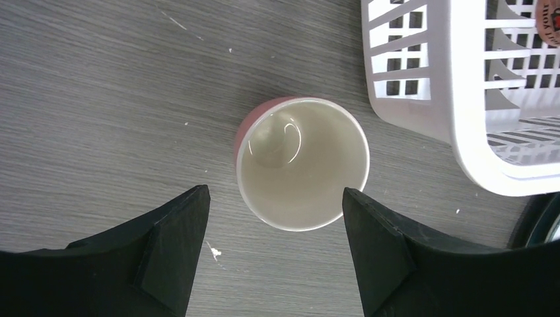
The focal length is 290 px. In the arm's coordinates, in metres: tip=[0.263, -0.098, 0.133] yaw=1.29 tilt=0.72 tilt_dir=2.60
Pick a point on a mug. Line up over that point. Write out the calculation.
Mug: at (302, 148)
Spot straight below the gripper: (247, 157)
Error right in the image ≈ 0.049 m
Error up in the image ≈ 0.007 m
Image right, in the arm's axes = (cos(yaw), sin(yaw)) = (cos(1.29), sin(1.29)) = (0.277, 0.961)
Image up, in the arm's axes = (-sin(yaw), cos(yaw)) = (-0.961, 0.277)
Move = error right × image right + error up × image up = 0.049 × (0.277, 0.961) + 0.007 × (-0.961, 0.277) = (0.007, 0.049) m
New position = tip + move = (0.263, -0.098) + (0.007, 0.049) = (0.270, -0.049) m
Distance to move = √(0.007² + 0.049²) = 0.049 m
Already lined up (within 0.02 m)? 0.049 ≥ 0.02, so no
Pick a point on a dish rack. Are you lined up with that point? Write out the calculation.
Dish rack: at (461, 63)
Spot straight below the gripper: (247, 157)
Error right in the image ≈ 0.075 m
Error up in the image ≈ 0.063 m
Image right, in the arm's axes = (cos(yaw), sin(yaw)) = (cos(1.29), sin(1.29)) = (0.277, 0.961)
Image up, in the arm's axes = (-sin(yaw), cos(yaw)) = (-0.961, 0.277)
Move = error right × image right + error up × image up = 0.075 × (0.277, 0.961) + 0.063 × (-0.961, 0.277) = (-0.040, 0.090) m
New position = tip + move = (0.263, -0.098) + (-0.040, 0.090) = (0.223, -0.008) m
Distance to move = √((-0.040)² + 0.090²) = 0.098 m
Lined up (within 0.02 m)? 0.098 ≥ 0.02, so no
